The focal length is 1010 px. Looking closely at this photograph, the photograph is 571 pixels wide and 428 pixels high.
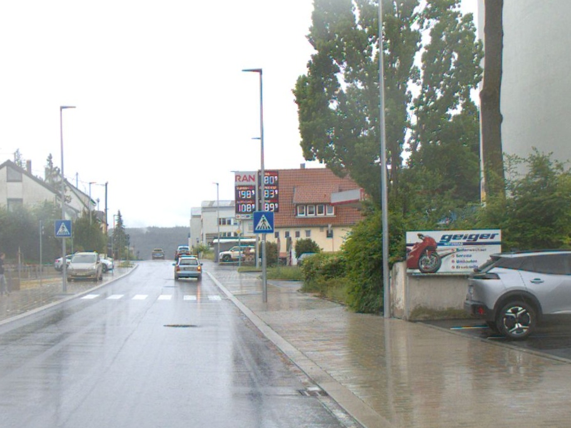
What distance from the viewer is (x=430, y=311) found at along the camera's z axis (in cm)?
2424

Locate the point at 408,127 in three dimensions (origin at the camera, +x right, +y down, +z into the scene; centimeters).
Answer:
(469, -315, 3923)

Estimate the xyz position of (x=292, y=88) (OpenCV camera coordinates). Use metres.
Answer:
(0.25, -4.54, 38.68)

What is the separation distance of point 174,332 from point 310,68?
1042 centimetres

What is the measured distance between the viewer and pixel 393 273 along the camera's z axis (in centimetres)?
2554

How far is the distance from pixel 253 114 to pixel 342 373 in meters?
22.8

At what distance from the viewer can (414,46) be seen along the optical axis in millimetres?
40464

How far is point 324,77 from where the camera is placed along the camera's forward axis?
37.1 meters

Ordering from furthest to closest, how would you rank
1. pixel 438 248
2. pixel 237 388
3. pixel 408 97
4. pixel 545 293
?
pixel 408 97 > pixel 237 388 > pixel 438 248 > pixel 545 293

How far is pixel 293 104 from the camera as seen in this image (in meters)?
35.8

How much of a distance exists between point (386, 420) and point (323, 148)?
29648 mm

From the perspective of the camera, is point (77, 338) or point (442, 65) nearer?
point (442, 65)

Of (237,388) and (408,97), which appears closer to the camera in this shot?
(237,388)

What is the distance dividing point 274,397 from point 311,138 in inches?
358

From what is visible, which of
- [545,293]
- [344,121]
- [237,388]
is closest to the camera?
[545,293]

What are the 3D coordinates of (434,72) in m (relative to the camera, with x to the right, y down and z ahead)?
(5.70, -5.16, 39.47)

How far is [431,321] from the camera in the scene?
2305 cm

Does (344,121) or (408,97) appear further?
(408,97)

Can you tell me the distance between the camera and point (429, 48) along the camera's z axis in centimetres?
3739

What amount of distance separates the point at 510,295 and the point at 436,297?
558 centimetres

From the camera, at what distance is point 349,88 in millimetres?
40073

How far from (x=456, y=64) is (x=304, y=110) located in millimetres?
5848

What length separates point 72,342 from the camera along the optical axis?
45.0 meters
